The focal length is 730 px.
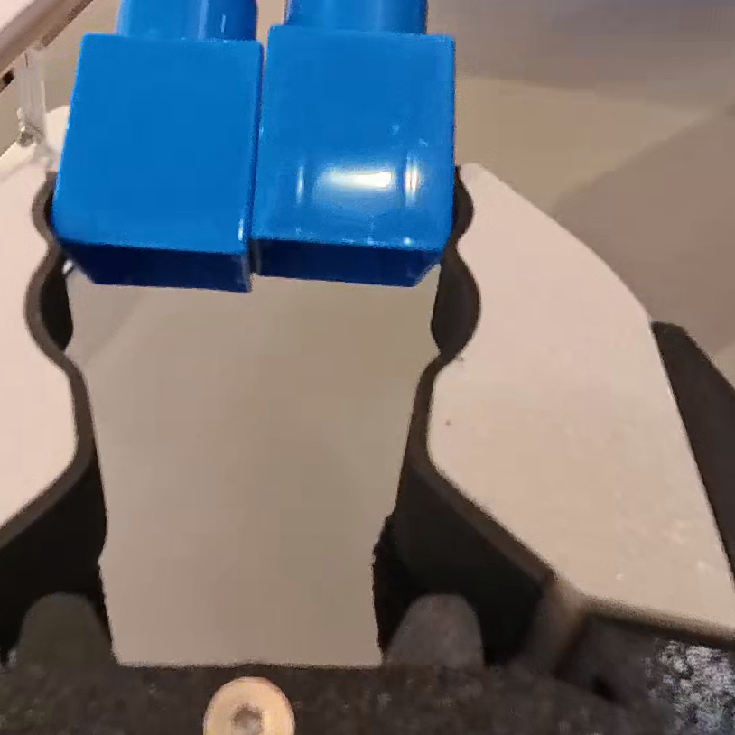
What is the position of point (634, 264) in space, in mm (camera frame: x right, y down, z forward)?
(89, -39, 263)

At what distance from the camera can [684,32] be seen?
308 millimetres

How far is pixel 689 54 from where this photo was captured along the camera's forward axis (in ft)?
0.98

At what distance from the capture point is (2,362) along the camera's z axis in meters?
0.08

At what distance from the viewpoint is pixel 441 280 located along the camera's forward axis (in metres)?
0.10

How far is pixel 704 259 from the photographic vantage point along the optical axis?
0.836ft

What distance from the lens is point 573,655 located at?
71 millimetres

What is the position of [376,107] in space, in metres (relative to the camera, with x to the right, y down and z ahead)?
(0.001, -0.042, 0.111)

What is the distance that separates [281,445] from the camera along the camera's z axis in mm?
277

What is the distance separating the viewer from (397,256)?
0.383 ft

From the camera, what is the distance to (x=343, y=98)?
0.361 feet

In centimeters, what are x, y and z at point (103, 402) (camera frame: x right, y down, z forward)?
(-11.9, 1.3, 32.1)
